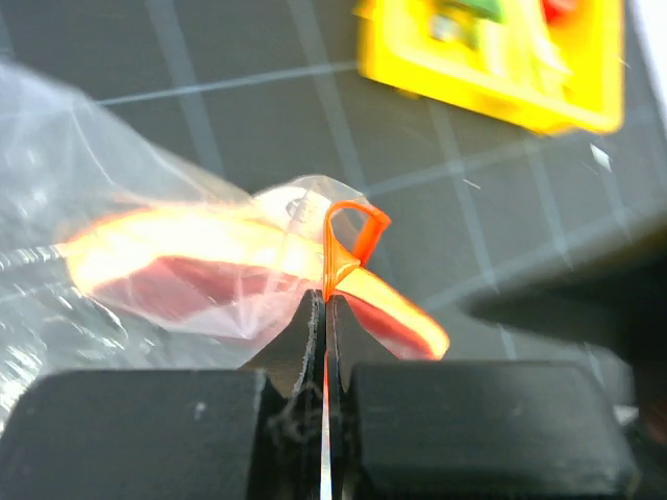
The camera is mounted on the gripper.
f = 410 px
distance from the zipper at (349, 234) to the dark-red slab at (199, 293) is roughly 12.8 centimeters
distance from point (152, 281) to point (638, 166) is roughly 53.8 centimeters
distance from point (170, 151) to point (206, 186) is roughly 3.4 centimeters
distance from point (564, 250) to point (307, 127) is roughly 29.4 centimeters
